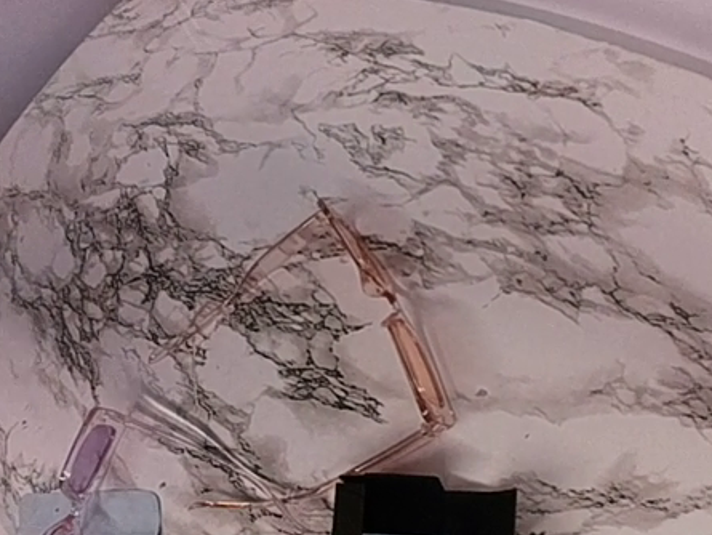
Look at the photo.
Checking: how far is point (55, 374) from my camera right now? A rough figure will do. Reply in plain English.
Estimated at 371 mm.
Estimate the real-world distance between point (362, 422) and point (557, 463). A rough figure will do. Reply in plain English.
About 108 mm, straight-line.
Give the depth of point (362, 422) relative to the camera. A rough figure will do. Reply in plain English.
That's 295 mm.
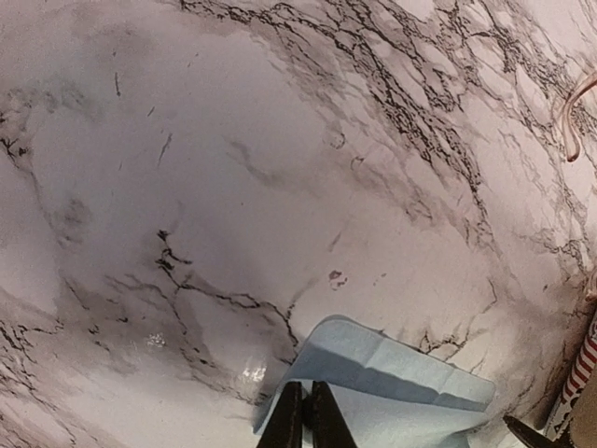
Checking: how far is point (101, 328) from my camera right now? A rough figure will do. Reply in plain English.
Estimated at 96 mm.
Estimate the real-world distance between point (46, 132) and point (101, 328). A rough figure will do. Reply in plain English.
About 74 mm, straight-line.
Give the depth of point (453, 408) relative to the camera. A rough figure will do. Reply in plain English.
That's 145 mm.
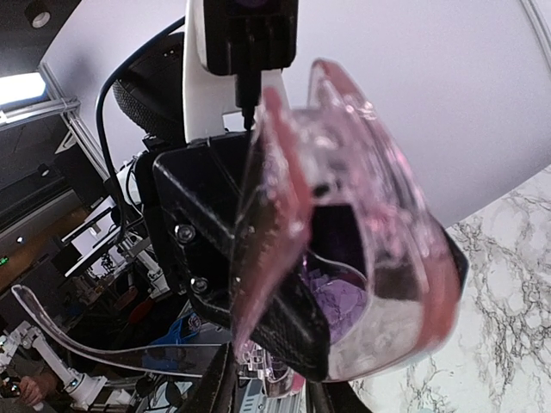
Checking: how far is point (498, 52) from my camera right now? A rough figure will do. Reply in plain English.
Estimated at 419 mm.
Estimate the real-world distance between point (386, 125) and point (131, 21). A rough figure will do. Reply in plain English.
About 591 mm, straight-line.
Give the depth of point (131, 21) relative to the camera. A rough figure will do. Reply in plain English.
That's 528 mm.
